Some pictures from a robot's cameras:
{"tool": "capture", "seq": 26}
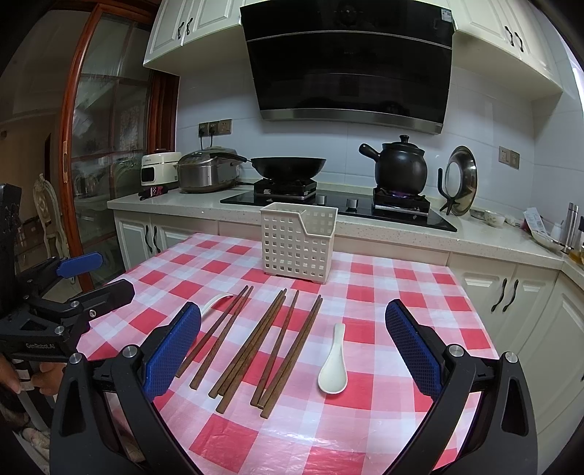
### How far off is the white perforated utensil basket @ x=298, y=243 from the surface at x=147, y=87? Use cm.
Estimated: 163.4 cm.

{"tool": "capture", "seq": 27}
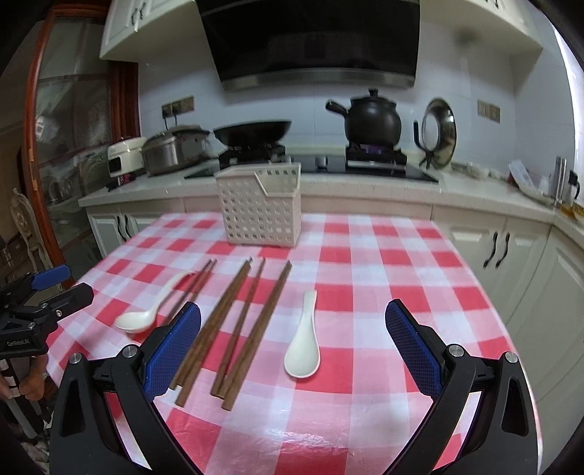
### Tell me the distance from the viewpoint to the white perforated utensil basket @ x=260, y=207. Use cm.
Estimated at 39.8 cm.

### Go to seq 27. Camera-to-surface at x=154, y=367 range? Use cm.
The surface at x=154, y=367 sits about 6.1 cm away.

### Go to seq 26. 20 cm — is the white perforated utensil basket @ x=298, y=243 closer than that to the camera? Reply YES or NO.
NO

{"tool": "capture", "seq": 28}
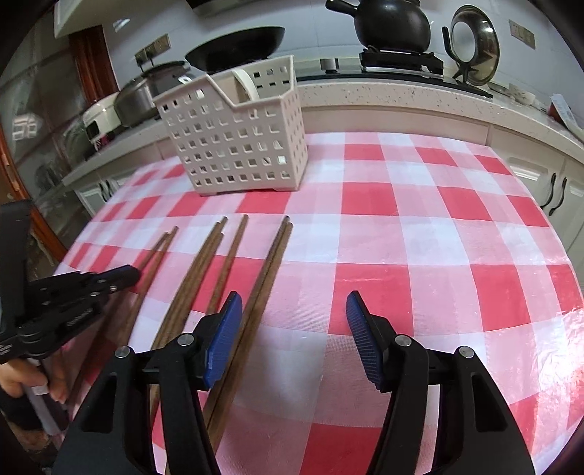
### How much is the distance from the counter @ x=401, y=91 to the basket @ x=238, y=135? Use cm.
It's about 26.1 cm.

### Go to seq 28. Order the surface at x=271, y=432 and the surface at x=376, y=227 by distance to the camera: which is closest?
The closer one is the surface at x=271, y=432.

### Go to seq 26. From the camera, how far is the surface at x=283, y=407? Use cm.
The depth is 20.3 cm.

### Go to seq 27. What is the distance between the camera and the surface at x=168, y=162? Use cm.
Approximately 83.9 cm.

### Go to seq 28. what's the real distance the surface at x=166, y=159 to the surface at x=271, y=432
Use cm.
It comes to 56.2 cm.

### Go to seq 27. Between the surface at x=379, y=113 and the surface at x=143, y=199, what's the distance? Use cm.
About 85.5 cm, straight-line.

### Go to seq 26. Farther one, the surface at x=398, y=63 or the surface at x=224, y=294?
That's the surface at x=398, y=63.

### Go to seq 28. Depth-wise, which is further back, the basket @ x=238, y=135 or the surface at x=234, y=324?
I think the basket @ x=238, y=135.

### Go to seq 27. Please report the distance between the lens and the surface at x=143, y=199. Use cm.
Approximately 66.0 cm.

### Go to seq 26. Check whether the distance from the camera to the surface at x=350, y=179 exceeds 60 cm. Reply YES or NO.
YES

